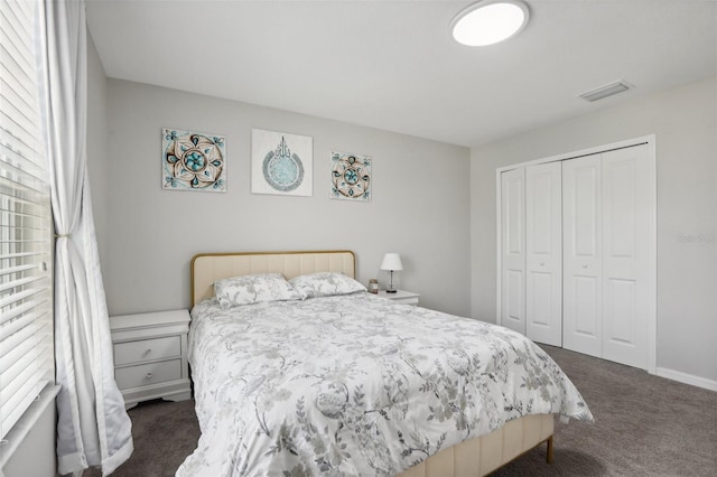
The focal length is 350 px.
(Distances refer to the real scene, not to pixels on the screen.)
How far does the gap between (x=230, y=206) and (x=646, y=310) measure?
3.91m

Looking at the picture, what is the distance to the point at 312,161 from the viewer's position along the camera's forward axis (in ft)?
11.8

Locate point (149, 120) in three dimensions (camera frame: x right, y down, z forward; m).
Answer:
(-1.73, -0.98, 2.88)

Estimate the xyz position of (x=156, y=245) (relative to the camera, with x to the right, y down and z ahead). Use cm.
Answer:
(-169, 6, 290)

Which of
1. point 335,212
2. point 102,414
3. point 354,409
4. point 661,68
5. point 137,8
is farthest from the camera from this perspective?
point 335,212

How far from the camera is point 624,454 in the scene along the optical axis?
1916mm

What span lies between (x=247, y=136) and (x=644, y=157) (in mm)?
3656

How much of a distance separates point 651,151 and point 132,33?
417cm

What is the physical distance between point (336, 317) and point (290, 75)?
1899 mm

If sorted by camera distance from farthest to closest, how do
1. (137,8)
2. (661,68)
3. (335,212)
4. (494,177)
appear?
1. (494,177)
2. (335,212)
3. (661,68)
4. (137,8)

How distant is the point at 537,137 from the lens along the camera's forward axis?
399 centimetres

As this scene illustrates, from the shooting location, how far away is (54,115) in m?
1.48

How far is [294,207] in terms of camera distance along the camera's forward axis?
352 centimetres

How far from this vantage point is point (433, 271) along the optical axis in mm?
4492

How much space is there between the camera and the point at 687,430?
215cm

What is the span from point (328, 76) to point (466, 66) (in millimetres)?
1058

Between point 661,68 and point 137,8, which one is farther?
point 661,68

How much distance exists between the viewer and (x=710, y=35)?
2221mm

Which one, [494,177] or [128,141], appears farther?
[494,177]

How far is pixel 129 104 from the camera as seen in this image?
2809 mm

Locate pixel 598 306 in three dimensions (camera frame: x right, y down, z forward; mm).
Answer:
(2417, 682, 3492)

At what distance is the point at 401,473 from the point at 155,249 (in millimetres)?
2575

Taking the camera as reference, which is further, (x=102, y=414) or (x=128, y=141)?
(x=128, y=141)
